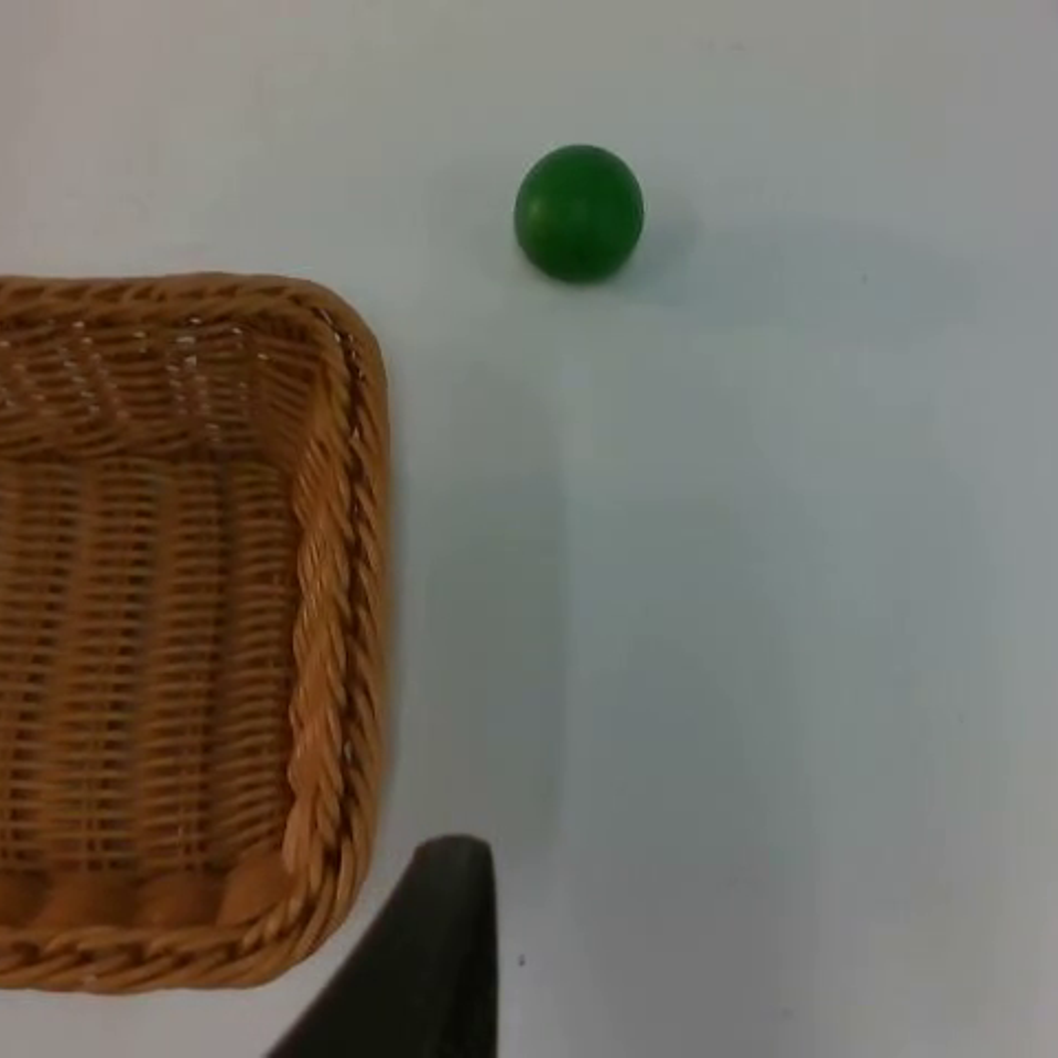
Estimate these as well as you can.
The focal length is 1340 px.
Which way, left or right, should the green ball be dragged across the image to reach the wicker basket at (120,483)?

Left

The wicker basket at (120,483) remains still. In the picture, must the green ball travel down or up to get to it?

Down

Does the green ball measure less than 8 centimeters in width? (yes/no)

Yes

